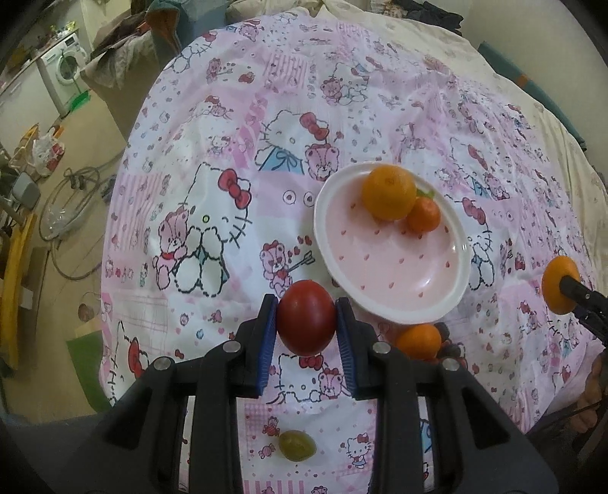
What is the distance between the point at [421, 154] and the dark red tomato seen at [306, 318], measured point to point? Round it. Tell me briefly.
I get 13 in.
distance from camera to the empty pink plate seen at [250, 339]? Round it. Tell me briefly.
I'd need a view that shows the empty pink plate, and this one doesn't.
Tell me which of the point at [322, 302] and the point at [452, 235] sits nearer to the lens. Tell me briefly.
I'd say the point at [322, 302].
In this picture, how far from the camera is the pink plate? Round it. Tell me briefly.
I'd estimate 9 in.
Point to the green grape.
[297, 445]
